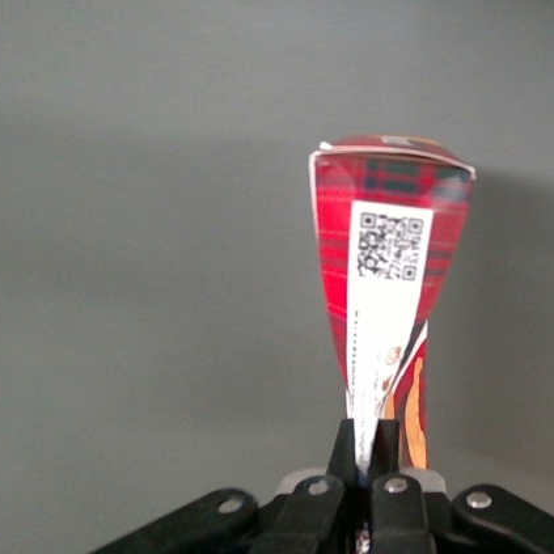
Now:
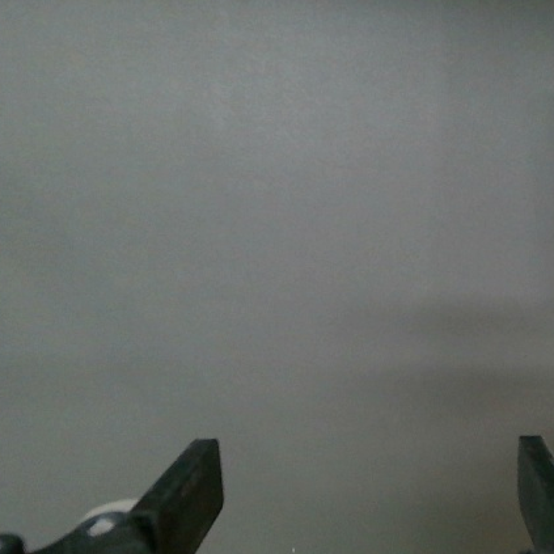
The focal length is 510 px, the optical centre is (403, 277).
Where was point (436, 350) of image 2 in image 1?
hidden
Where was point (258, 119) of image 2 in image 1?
[145, 122]
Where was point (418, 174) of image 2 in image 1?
hidden
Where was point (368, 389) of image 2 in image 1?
[290, 471]
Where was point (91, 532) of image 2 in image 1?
on the gripper
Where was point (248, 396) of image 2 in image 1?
[142, 461]
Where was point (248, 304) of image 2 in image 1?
[138, 360]
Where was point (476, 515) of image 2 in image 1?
out of view
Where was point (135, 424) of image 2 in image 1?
[6, 477]
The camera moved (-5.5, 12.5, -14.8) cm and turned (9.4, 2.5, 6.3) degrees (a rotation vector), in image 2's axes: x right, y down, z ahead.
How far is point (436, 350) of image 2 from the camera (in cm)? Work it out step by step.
Match in image 1: hidden, so can't triangulate
Estimated depth ~ 53.8 cm
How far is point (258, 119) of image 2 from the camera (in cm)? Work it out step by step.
Match in image 1: (145, 122)
Lens distortion: small
With the camera's turn undone = (145, 122) rotated by (-9.4, -2.5, -6.3) degrees = (114, 237)
Parallax in x = 114 - 258 = -144 px
Pixels from centre = 114 - 403 = -289 px
Depth = (focal length * move right - pixels from centre * move ahead) / parallax = (510 * (-5.5) - (-289) * (-14.8)) / (-144) = (-2805 - 4277.2) / (-144) = -7082.2 / (-144) = 49.2 cm
